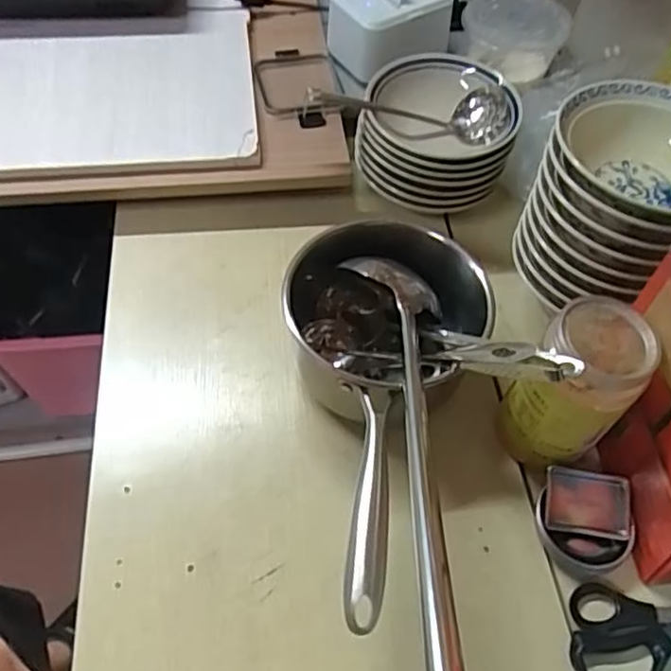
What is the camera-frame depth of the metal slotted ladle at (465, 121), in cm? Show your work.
Edge pixels: (305, 110), (510, 105)
True size across the line of sight ≈ 23.8 cm
Size in pixels = √((510 − 305)² + (110 − 105)²) = 205 px
Focal length ≈ 660 px
Depth = focal length × true size / size in pixels = 660 × 23.8 / 205 = 76.6 cm
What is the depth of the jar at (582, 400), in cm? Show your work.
Edge pixels: (631, 306), (521, 463)
True size across the line of sight ≈ 17.2 cm
Size in pixels = √((631 − 521)² + (463 − 306)²) = 192 px
Depth = focal length × true size / size in pixels = 660 × 17.2 / 192 = 59.1 cm
